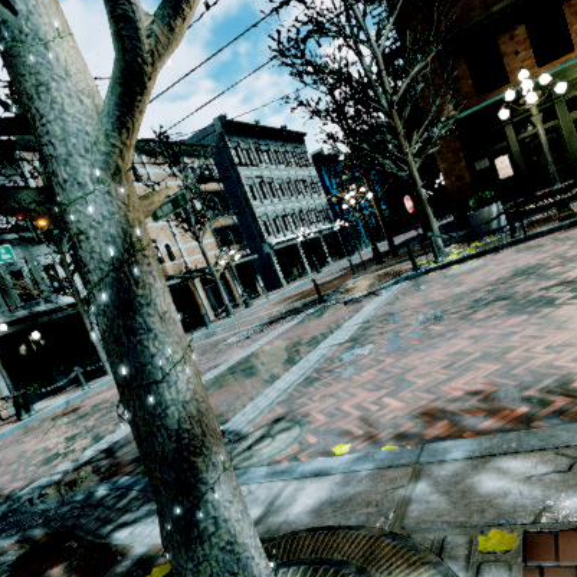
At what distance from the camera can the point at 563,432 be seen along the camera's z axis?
2525mm

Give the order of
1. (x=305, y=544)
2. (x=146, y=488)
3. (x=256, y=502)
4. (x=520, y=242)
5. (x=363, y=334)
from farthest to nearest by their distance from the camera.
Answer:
1. (x=520, y=242)
2. (x=363, y=334)
3. (x=146, y=488)
4. (x=256, y=502)
5. (x=305, y=544)

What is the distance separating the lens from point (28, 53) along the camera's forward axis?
6.08ft

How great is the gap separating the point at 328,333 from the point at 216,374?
2.57 m

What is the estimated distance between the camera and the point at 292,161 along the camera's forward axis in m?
45.2

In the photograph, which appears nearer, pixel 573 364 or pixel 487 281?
pixel 573 364

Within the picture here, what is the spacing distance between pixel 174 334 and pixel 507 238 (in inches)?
486

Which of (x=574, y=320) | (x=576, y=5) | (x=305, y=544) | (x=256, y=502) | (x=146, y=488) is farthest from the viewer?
(x=576, y=5)

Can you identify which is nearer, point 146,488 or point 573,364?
point 573,364

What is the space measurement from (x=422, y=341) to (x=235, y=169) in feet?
106

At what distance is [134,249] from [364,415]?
3.21 meters

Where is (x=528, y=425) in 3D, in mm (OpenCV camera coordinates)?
(1657, 947, 3036)

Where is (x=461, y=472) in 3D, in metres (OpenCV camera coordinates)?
(1.00, 1.07, 2.55)

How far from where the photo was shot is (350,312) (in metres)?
11.0

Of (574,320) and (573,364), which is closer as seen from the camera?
(573,364)

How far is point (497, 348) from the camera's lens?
4736 mm

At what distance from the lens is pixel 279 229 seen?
129 feet

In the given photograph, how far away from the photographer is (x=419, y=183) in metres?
13.0

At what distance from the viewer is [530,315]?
17.7 feet

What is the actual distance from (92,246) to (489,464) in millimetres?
2338

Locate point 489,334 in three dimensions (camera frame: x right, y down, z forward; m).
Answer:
(2.38, 0.56, 5.30)

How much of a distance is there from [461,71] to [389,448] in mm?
15084

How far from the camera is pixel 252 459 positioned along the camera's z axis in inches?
171
